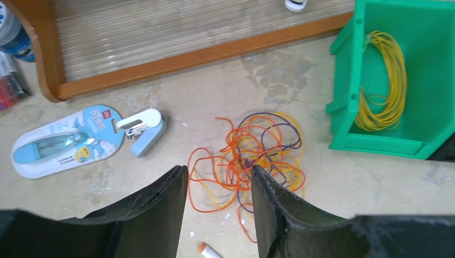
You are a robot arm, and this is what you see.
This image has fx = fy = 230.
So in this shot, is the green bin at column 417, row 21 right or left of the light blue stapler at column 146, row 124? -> right
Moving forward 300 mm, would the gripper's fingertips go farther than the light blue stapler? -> yes
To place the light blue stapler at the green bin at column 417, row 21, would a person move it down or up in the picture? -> up
